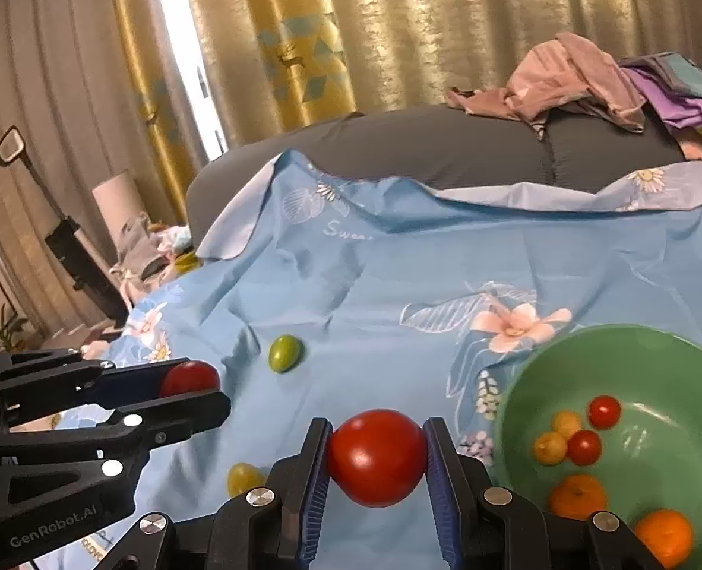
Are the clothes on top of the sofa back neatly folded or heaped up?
They are heaped up loosely.
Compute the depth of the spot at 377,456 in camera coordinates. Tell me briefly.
It's about 9.5cm away.
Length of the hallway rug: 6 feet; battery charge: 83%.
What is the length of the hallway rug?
6 feet.
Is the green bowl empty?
No, there are several small fruits in it.
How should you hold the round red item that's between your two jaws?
Grip it gently but steadily, since squeezing too hard could split its skin.
